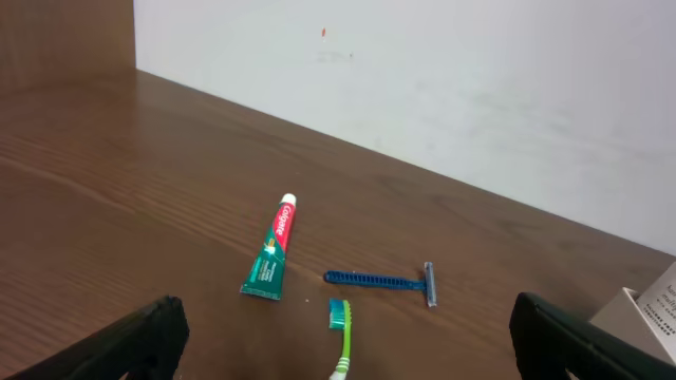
| end effector to the blue ribbed handle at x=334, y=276 axial | 19.2 cm. |
| the toothpaste tube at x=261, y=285 lateral offset from the fingertips | Left 6.8 cm. |
| fingers to the toothpaste tube forward along the tool axis | 15.9 cm. |
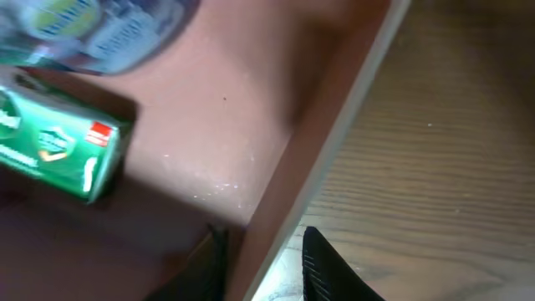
| end effector to the container at x=249, y=93 axial | 10.2 cm. |
| the container at x=249, y=93 lateral offset from the fingertips | Left 1.1 cm. |
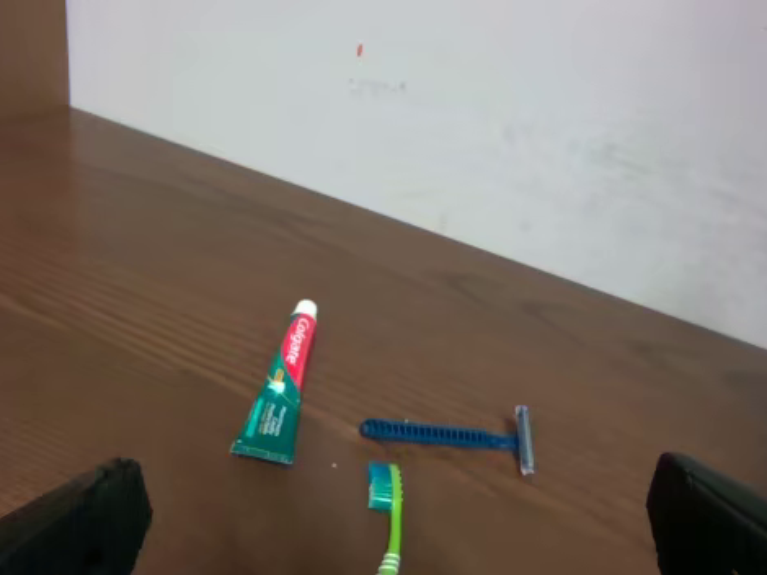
| end effector to the blue ribbed handle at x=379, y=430 axial | 19.0 cm. |
| the toothpaste tube lateral offset from the fingertips | Left 6.8 cm. |
